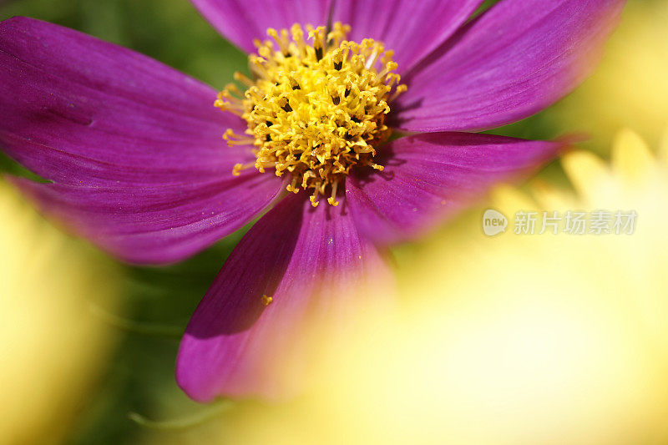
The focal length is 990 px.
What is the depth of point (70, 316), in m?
0.083
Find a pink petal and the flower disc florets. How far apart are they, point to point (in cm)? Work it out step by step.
Pink petal: at (296, 292), depth ≈ 7.8 cm
Flower disc florets: at (314, 106), depth ≈ 8.6 cm
Offset in the image plane ≈ 1.6 cm
Depth offset = 8.6 - 7.8 = 0.8 cm
Distance = sqrt(offset in the image plane^2 + depth offset^2) = sqrt(1.6^2 + 0.8^2) = 1.8 cm
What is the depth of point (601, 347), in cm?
7.4
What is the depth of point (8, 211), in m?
0.085
